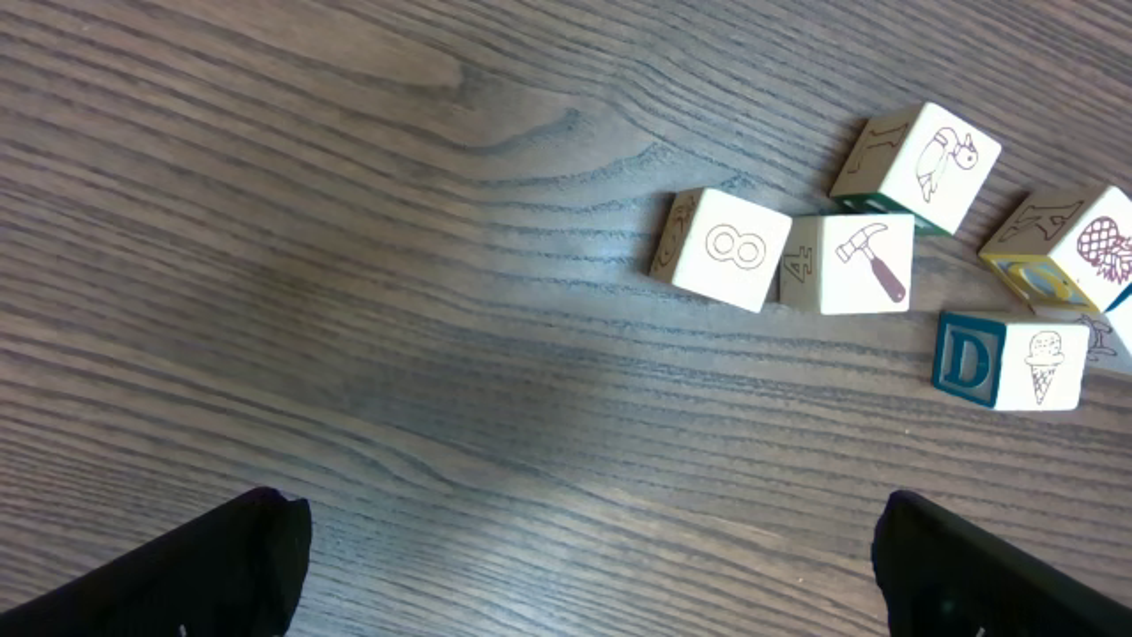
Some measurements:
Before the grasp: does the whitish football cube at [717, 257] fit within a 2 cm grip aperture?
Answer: Nope
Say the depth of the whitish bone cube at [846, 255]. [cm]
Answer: 17.8 cm
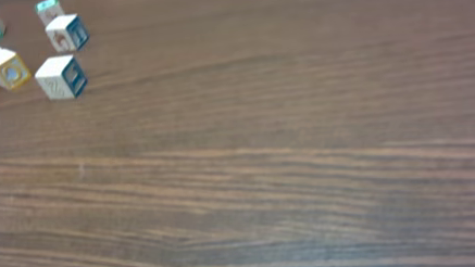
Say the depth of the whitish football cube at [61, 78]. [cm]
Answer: 32.8 cm
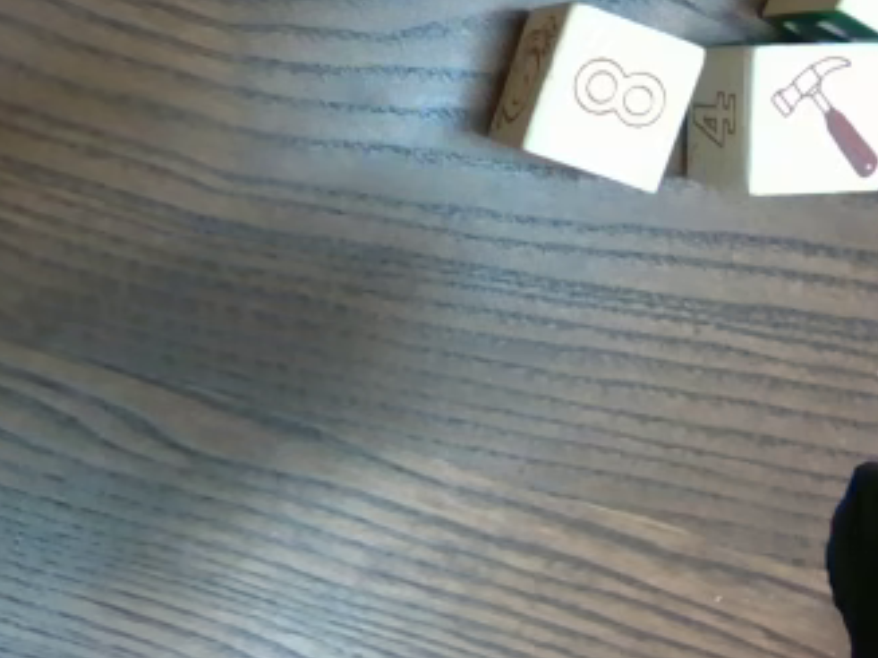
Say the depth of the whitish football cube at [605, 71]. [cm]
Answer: 17.0 cm
